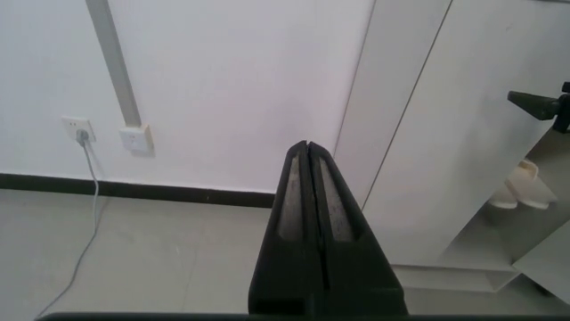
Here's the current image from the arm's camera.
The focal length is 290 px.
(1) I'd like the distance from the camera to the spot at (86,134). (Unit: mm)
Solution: I'd estimate 631 mm.
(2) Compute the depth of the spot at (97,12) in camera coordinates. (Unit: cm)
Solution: Roughly 47.3 cm from the viewpoint.
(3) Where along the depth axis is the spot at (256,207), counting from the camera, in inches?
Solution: Roughly 30.4 in.
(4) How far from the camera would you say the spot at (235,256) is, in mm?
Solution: Around 686 mm.
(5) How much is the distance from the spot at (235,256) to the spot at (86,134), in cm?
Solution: About 43.0 cm, straight-line.
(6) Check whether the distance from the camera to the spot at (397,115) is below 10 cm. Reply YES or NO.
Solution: NO
